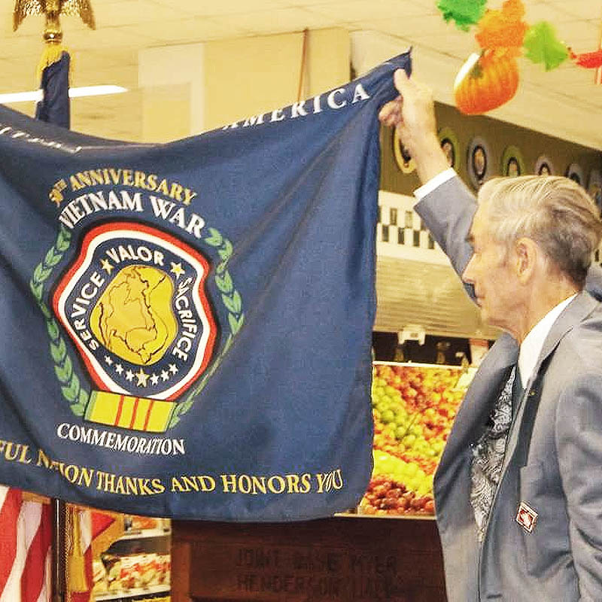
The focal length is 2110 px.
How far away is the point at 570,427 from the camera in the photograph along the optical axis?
12.4 ft

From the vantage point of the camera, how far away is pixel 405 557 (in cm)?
691

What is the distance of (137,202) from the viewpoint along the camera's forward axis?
5.18 m

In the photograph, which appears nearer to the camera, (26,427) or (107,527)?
(26,427)

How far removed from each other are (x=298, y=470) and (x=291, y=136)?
80 cm

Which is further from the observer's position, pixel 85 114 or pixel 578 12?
pixel 85 114

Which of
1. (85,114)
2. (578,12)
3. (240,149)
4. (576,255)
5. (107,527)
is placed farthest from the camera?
(85,114)

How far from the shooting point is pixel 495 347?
4569 mm

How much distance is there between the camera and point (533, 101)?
1641 centimetres

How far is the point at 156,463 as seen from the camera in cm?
503

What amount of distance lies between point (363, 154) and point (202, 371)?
2.23 ft

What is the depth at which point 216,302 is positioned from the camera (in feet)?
16.6

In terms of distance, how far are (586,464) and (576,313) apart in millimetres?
461

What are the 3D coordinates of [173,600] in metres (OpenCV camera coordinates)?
(-0.43, 1.00, 7.05)

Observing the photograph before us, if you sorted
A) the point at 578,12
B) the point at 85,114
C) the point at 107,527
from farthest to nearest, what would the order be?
the point at 85,114 → the point at 578,12 → the point at 107,527

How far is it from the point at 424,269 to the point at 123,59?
2.66m

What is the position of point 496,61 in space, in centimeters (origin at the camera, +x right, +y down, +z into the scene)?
(48, -59, 519)

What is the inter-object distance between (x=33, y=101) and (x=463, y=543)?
42.1 feet

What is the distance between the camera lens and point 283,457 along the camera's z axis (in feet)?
15.7

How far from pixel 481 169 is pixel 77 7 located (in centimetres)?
1026

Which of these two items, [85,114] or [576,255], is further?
[85,114]

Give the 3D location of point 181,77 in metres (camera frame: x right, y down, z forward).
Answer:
(-0.79, -1.47, 13.94)

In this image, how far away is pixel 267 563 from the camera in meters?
6.93
